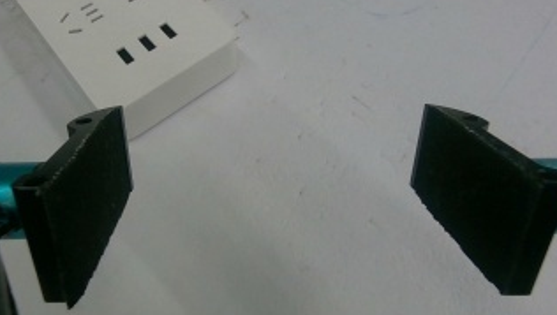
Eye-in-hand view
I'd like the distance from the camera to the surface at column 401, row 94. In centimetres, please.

It's 23.6 centimetres away.

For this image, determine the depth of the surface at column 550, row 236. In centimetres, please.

Roughly 7.9 centimetres.

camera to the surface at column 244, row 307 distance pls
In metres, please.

The camera is 0.177 metres from the surface at column 244, row 307.

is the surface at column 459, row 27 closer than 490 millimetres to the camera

Yes

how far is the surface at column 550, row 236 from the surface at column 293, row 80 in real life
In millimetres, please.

Looks like 173 millimetres.

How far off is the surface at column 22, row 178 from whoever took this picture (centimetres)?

Looks like 7.0 centimetres.

